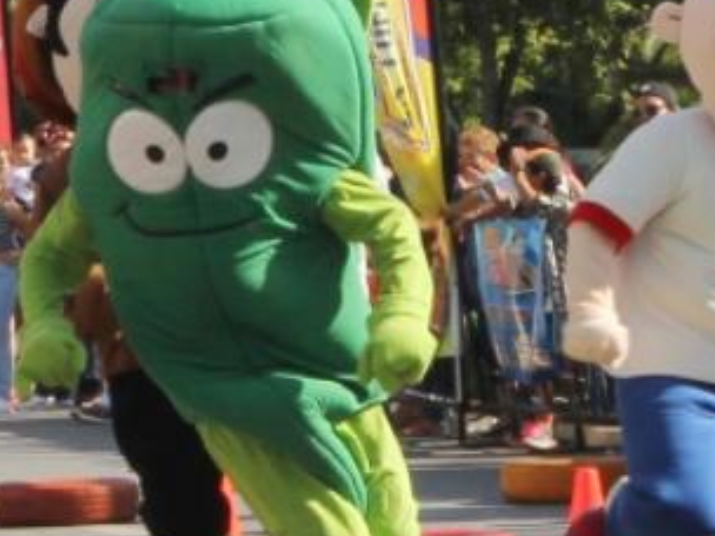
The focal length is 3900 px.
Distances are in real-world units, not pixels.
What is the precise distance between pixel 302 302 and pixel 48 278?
80 cm

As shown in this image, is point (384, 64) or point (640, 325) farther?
point (384, 64)

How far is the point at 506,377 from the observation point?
71.5ft

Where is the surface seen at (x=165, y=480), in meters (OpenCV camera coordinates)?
(-0.47, 0.52, 9.58)

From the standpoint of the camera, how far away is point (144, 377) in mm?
9485

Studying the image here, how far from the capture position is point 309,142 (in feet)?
28.8

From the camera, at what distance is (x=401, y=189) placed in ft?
69.3

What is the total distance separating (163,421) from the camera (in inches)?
375

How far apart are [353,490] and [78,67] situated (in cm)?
174

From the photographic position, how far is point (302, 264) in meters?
8.86

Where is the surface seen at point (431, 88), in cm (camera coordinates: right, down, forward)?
(41, -99, 2147)

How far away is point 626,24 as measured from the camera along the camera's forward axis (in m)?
57.6

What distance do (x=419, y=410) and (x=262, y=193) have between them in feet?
47.8

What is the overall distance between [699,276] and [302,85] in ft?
3.86

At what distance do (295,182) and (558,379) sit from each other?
12.4 m

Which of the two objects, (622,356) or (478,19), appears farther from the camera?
(478,19)

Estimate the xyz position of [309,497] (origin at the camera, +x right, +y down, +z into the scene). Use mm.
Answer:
(-108, 513, 8713)

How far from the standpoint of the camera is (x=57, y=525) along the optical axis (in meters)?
16.8

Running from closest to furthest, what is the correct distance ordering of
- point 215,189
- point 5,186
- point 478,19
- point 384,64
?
point 215,189 < point 384,64 < point 5,186 < point 478,19

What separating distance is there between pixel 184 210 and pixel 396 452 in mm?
787

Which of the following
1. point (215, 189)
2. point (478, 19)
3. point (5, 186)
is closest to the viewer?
point (215, 189)

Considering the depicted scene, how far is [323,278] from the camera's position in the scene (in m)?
8.89

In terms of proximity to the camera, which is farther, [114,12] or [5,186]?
[5,186]
